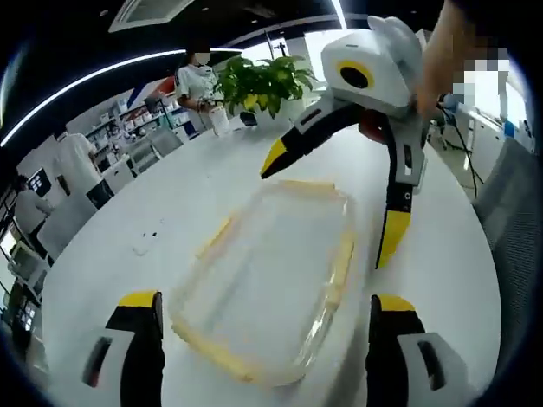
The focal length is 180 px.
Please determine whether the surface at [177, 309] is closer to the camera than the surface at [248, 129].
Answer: yes
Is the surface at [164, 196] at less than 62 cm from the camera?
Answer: yes
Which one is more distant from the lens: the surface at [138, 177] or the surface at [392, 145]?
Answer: the surface at [138, 177]
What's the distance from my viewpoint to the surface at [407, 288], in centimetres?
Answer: 13.8 cm
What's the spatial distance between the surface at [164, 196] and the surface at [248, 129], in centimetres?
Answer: 54.4 cm
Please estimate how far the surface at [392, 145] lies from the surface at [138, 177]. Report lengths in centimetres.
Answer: 98.1 cm
